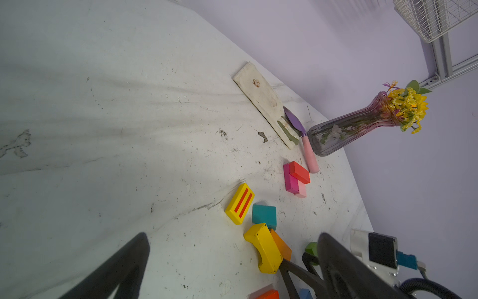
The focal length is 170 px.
[request] If a robot correctly reported which side of the striped block located at [238, 208] the green block located at [311, 248] is on, what did it report, left or right?
[reply] right
[request] Turn the image upside down: which of the pink block located at [291, 181] or the green block located at [311, 248] would now appear lower?
[reply] the pink block
[request] Is it accurate to tell a viewer of this photo that the thick pink handle sits on the right side of the striped block located at [238, 208]?
[reply] yes
[request] If one arm comes in from the left edge of the photo and another from the right, which arm is nearer to the green block located at [311, 248], left or right?
[reply] right
[request] From the wrist camera's view, on which side of the gripper, right or left, could another object sit while sharing the thick pink handle's side?
[reply] right
